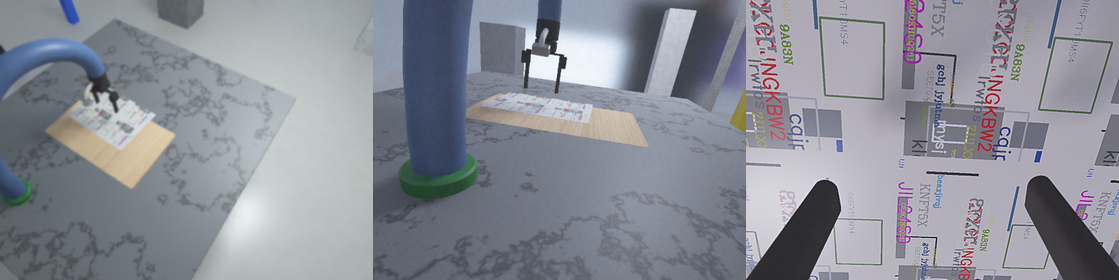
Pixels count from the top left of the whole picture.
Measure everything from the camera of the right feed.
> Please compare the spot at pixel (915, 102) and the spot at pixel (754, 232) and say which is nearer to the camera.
spot at pixel (915, 102)
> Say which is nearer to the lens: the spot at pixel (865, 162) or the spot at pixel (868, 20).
spot at pixel (868, 20)
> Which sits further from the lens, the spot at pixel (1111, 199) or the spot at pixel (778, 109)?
spot at pixel (1111, 199)
